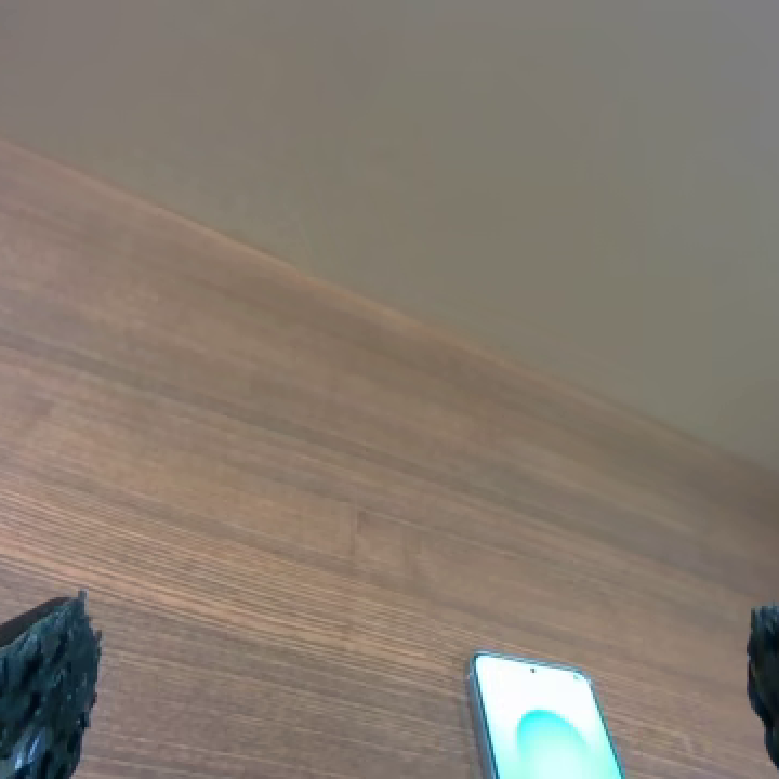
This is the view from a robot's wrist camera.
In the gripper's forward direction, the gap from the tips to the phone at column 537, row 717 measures 151mm.
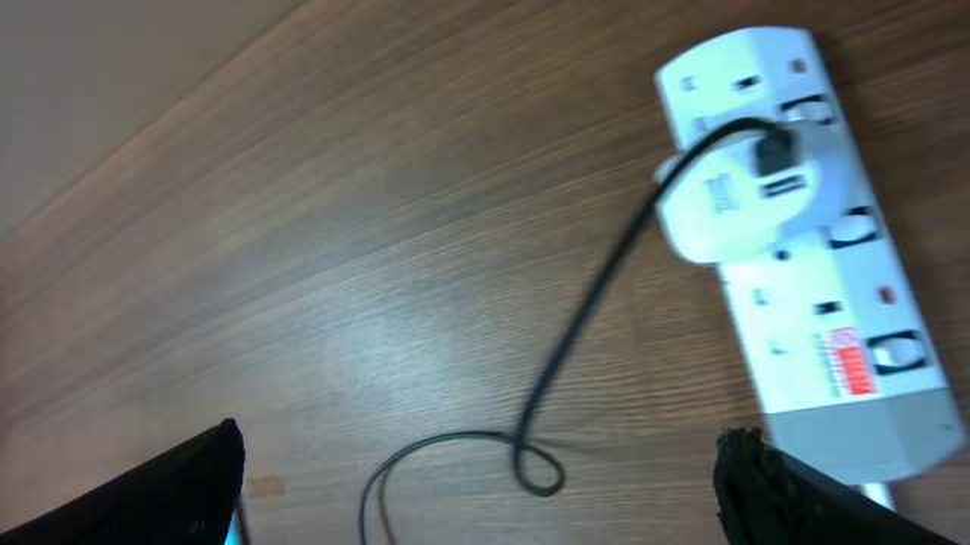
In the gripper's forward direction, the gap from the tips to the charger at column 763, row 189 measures 120mm.
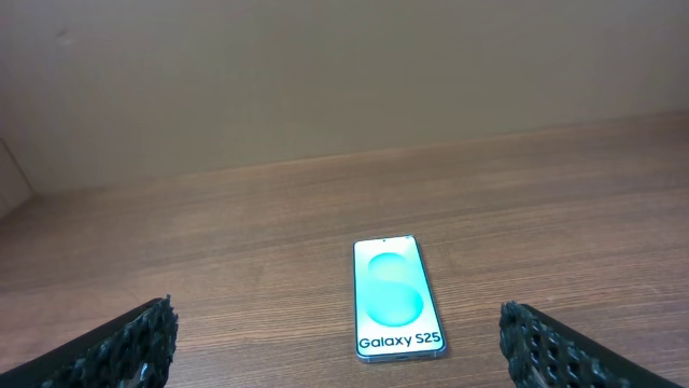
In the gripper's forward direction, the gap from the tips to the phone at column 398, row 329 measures 138mm.
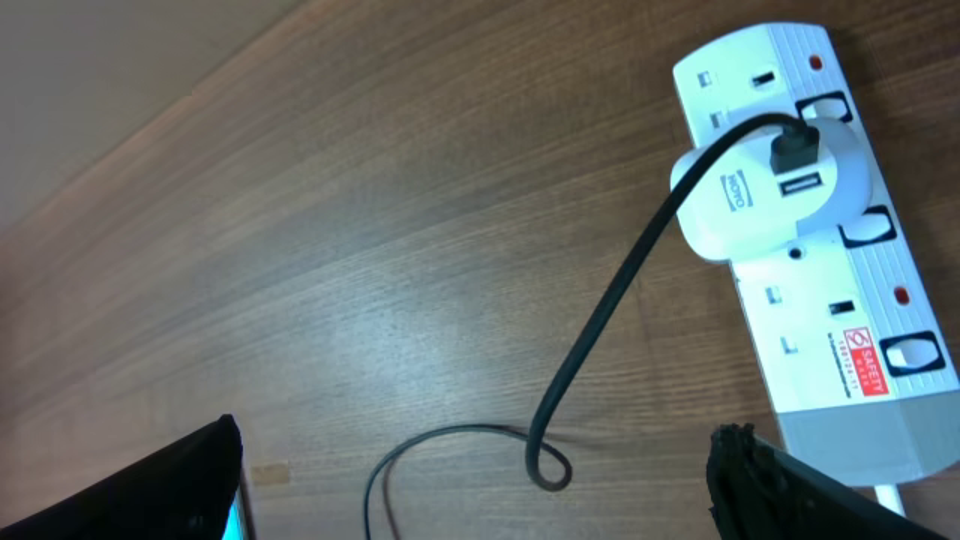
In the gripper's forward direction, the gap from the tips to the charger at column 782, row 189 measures 116mm.
